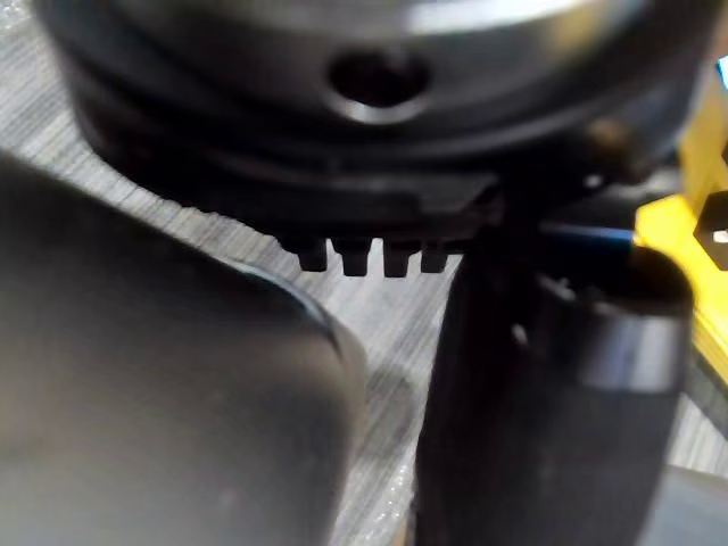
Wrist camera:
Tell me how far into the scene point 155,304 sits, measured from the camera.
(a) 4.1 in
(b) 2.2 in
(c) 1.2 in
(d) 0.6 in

(b)

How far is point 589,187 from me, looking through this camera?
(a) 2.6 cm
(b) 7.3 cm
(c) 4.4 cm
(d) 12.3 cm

(c)

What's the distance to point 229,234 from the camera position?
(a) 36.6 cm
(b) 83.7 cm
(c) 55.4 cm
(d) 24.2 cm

(c)

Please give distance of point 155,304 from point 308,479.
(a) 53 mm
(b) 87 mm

(a)

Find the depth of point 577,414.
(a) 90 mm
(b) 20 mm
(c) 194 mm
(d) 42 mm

(d)

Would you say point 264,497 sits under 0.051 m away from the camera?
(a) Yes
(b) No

(b)

